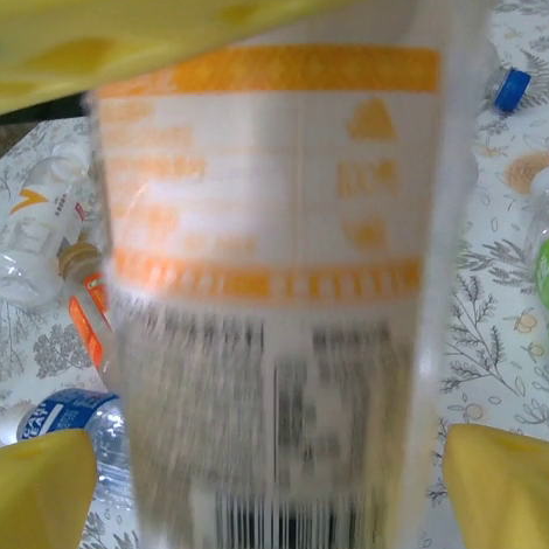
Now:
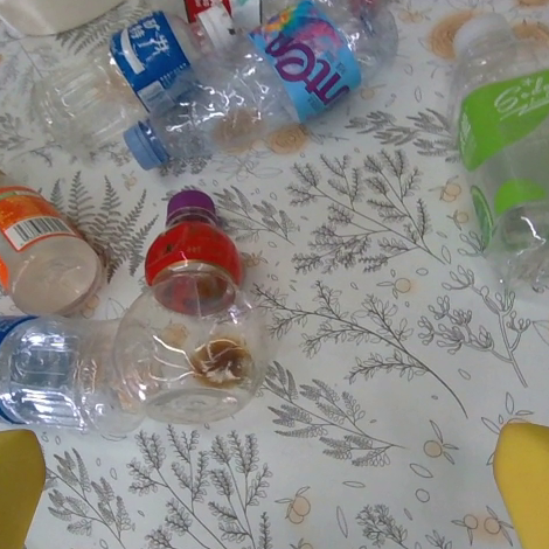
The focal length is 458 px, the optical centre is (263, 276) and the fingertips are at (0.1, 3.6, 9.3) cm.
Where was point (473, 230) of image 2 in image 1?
out of view
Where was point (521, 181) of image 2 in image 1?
out of view
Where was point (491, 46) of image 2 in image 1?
out of view
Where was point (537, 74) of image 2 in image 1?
out of view
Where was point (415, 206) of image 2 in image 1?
[489, 333]
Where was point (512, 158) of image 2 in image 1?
out of view
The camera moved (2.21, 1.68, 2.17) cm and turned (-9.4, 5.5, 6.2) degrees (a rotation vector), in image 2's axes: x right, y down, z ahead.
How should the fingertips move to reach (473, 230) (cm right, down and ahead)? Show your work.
In image 1: out of view, so can't triangulate
Estimated depth ≈ 26.5 cm
Right of the camera ≈ 12.3 cm
Down from the camera ≈ -2.7 cm
From the fingertips = (right, down, depth) - fingertips = (12.3, -2.7, 26.5) - (0.1, 3.6, 9.3) = (12.2, -6.3, 17.2) cm
Would the fingertips close on that exact spot? no
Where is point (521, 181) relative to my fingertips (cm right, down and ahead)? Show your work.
In image 1: out of view, so can't triangulate
Estimated depth ≈ 20.8 cm
Right of the camera ≈ 11.9 cm
Down from the camera ≈ -4.4 cm
From the fingertips = (right, down, depth) - fingertips = (11.9, -4.4, 20.8) - (0.1, 3.6, 9.3) = (11.8, -8.0, 11.5) cm
Would the fingertips close on that exact spot? no
